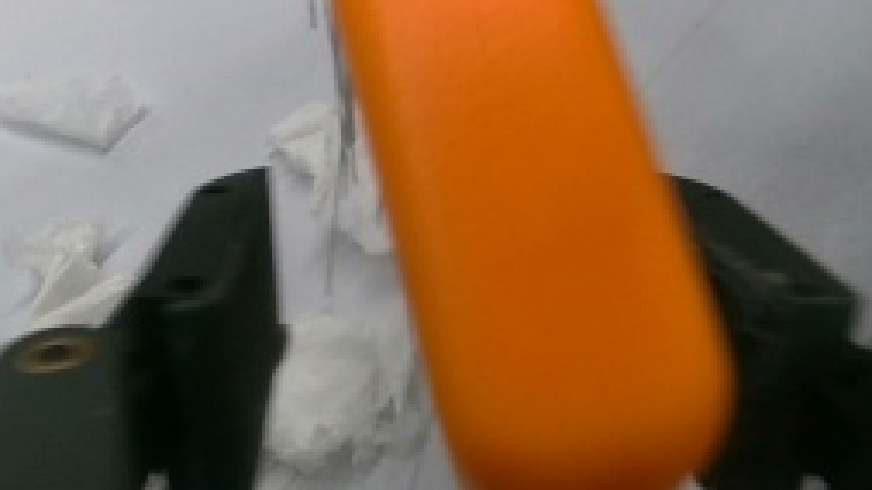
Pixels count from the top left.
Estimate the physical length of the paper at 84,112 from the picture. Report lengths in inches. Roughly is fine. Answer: The estimated length of the paper at 84,112 is 2 in.
